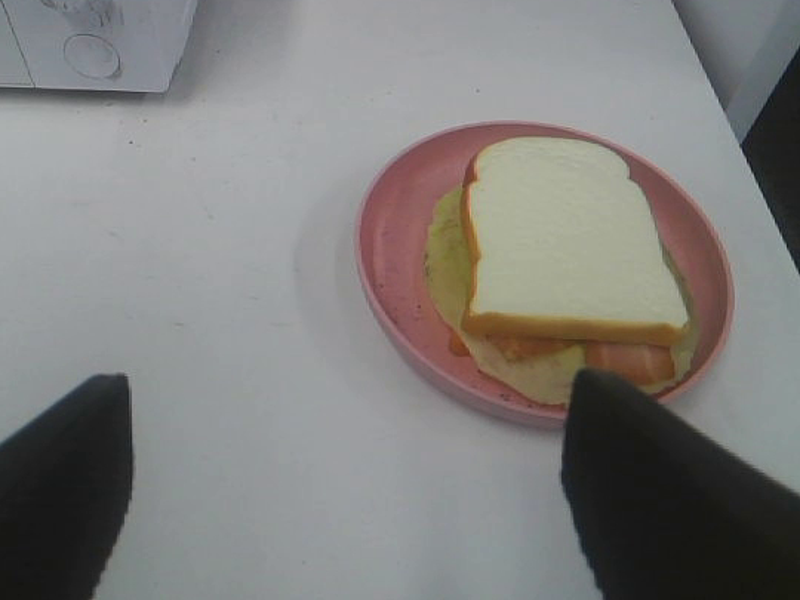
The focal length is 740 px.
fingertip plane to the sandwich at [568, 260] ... 25.0 cm.
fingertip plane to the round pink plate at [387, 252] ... 29.8 cm.
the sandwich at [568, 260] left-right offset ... Right by 11.9 cm.
